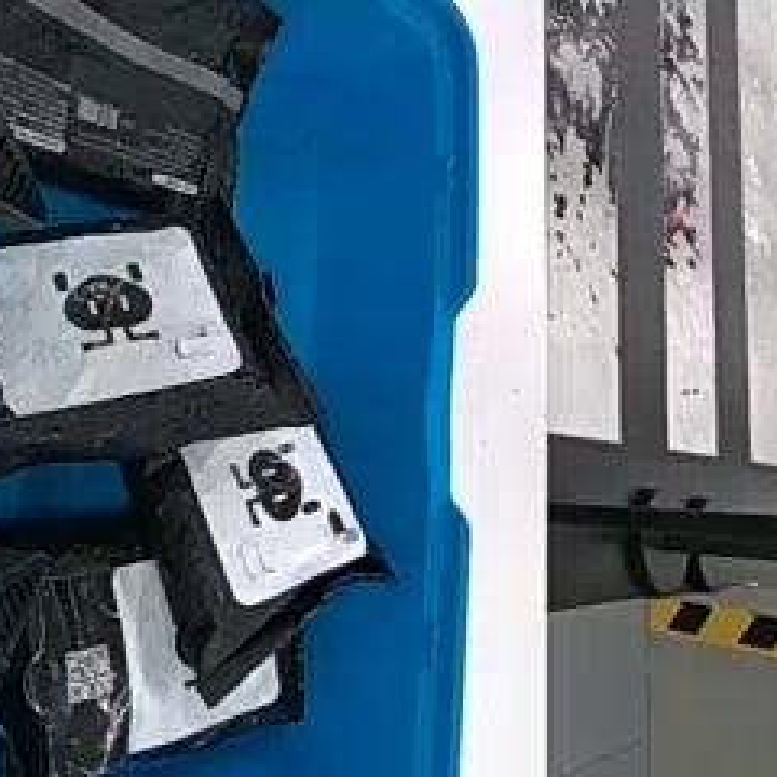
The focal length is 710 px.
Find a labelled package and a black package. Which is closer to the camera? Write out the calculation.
Labelled package: pixel (241, 500), depth ≈ 23.0 cm
Black package: pixel (76, 344), depth ≈ 19.4 cm
Comparison: 19.4 < 23.0
Closer to the camera: black package
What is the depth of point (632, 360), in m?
2.14
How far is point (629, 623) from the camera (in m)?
2.00
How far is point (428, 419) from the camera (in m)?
0.27
